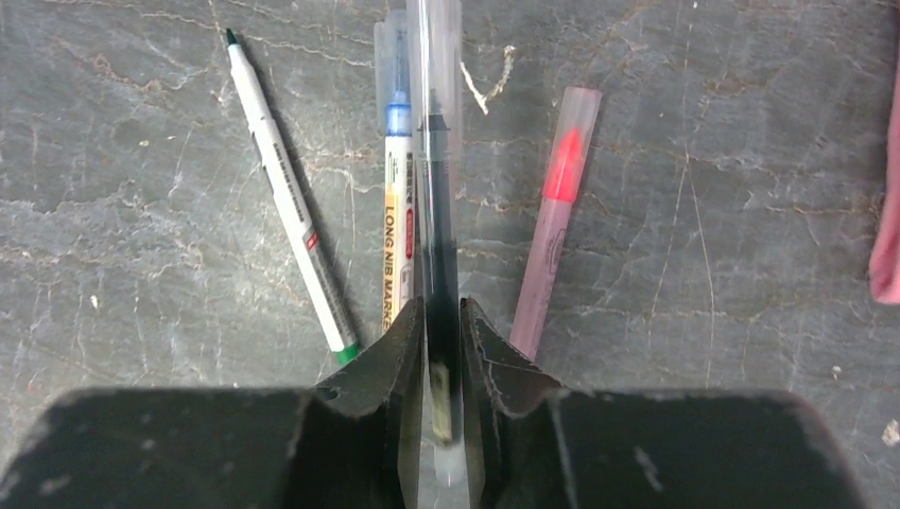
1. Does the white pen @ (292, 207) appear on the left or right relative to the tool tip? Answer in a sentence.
To center on the white pen @ (292, 207), the arm must translate left.
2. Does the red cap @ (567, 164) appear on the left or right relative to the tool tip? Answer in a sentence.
To center on the red cap @ (567, 164), the arm must translate right.
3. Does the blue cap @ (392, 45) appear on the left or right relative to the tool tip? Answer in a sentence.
To center on the blue cap @ (392, 45), the arm must translate left.
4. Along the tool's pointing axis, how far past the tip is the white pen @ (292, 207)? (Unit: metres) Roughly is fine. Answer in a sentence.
To be level with the white pen @ (292, 207), the gripper must still advance 0.04 metres.
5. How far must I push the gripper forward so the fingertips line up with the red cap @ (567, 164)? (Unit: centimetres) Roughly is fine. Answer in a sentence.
Only counting the approach direction, the red cap @ (567, 164) is forward of the fingertip plane by 4 centimetres.
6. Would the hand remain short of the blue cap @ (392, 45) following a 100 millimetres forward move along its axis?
Nope
